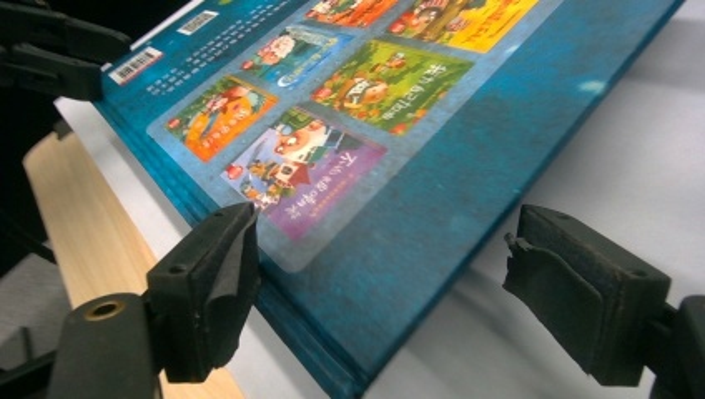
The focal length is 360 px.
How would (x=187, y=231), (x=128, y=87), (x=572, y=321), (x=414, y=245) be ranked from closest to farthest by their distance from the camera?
(x=572, y=321) → (x=414, y=245) → (x=187, y=231) → (x=128, y=87)

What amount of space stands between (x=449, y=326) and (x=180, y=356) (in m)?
0.085

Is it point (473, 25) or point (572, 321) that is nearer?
point (572, 321)

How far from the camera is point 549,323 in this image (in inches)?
3.11

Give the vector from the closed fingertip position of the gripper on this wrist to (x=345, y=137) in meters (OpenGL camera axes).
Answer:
(-0.012, 0.031, -0.032)

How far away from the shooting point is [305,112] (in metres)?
0.168

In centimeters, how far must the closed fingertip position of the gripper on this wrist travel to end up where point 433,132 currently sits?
3.7

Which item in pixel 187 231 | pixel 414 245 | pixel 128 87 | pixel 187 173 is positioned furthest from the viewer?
pixel 128 87

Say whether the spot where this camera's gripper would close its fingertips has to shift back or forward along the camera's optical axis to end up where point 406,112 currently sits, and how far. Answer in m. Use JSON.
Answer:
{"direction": "forward", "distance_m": 0.028}

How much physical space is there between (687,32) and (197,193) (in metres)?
0.223

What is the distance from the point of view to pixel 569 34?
13.7 centimetres

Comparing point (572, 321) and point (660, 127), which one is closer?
point (572, 321)

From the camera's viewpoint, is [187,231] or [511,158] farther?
[187,231]

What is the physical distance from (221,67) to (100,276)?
0.501 feet

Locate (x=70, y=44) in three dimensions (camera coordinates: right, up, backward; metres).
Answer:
(-0.202, 0.112, -0.257)

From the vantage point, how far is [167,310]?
6.4 cm

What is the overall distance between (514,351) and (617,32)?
0.115 m

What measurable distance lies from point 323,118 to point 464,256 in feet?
0.320

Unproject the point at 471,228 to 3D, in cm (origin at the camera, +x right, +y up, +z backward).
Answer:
(3.0, -0.7, -9.1)

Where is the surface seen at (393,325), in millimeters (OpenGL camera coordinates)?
(9, -29, -83)

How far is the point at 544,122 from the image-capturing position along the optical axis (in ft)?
0.347

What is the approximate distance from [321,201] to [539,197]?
0.080 metres

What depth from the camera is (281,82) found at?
7.40 inches

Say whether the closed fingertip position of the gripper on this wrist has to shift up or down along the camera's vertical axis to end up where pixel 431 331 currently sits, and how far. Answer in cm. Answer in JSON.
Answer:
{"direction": "down", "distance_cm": 3.8}

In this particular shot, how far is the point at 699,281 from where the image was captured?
0.103 metres

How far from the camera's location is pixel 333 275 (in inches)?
3.75

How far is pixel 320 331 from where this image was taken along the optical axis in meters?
0.089
